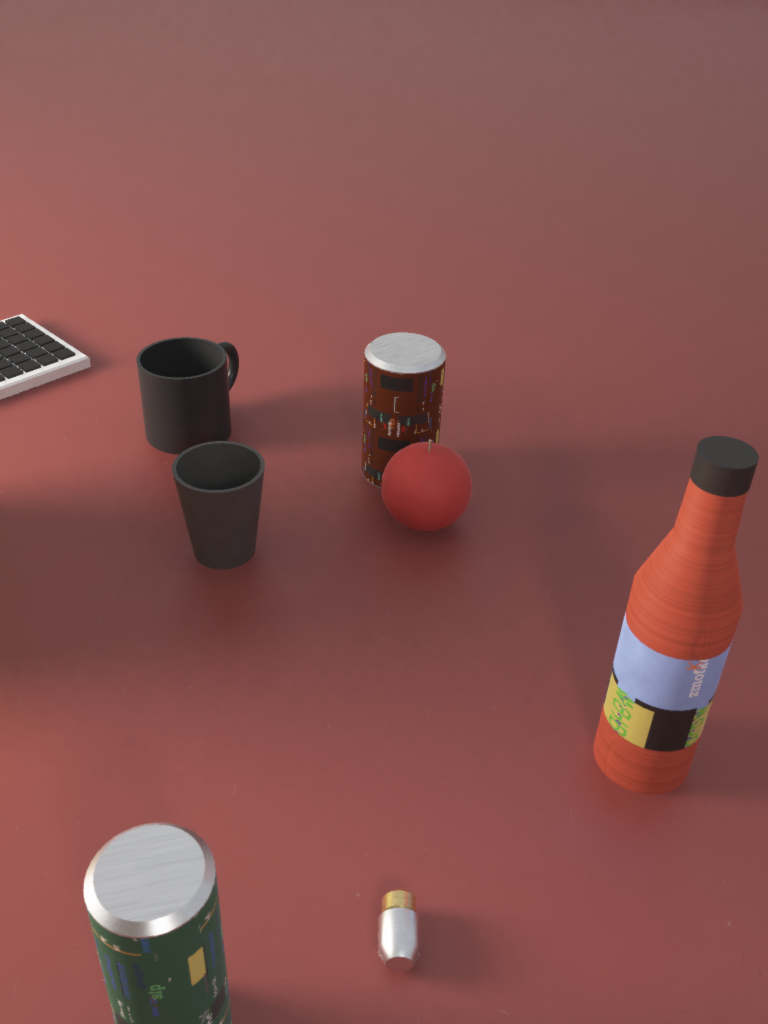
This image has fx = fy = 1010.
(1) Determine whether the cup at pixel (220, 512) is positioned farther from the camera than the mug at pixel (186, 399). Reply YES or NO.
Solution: NO
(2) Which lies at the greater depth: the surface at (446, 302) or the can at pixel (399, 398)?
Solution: surface at (446, 302)
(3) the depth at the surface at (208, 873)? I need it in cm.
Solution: 41.4
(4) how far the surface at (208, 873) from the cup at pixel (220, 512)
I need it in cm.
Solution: 35.4
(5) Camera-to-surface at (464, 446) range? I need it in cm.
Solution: 92.6
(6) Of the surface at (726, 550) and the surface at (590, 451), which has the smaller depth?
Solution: surface at (726, 550)
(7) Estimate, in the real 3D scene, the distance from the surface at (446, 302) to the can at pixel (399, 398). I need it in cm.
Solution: 40.4
